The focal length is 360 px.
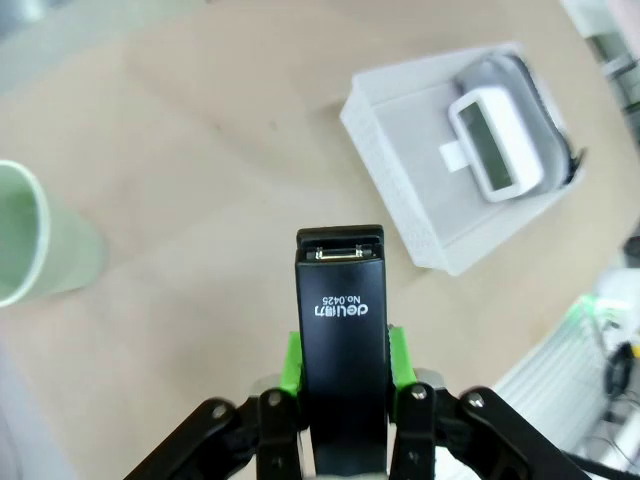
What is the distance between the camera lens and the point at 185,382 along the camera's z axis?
12.72 inches

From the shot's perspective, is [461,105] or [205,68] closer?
[205,68]

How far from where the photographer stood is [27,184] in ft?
0.613

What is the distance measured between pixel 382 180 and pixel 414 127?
10.1 centimetres

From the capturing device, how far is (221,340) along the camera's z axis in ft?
1.105

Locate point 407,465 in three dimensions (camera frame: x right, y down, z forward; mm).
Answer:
(21, 52, 74)

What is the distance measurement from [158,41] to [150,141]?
0.427 feet

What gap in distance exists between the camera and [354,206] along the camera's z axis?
1.274 ft

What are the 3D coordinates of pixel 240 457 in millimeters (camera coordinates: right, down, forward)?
(-25, 66, 98)

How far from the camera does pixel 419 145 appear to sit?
16.55 inches

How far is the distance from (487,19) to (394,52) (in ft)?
0.804

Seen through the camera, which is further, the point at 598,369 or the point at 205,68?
the point at 598,369

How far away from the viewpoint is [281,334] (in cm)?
35.4

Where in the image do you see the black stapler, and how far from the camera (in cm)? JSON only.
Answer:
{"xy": [340, 319], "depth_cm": 11.4}

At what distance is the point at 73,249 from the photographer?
0.707 ft

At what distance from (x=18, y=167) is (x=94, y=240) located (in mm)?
136

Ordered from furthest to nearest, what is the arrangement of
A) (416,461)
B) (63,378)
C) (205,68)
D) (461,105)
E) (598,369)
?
(598,369) > (461,105) > (205,68) > (63,378) > (416,461)

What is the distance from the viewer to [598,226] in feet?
1.717
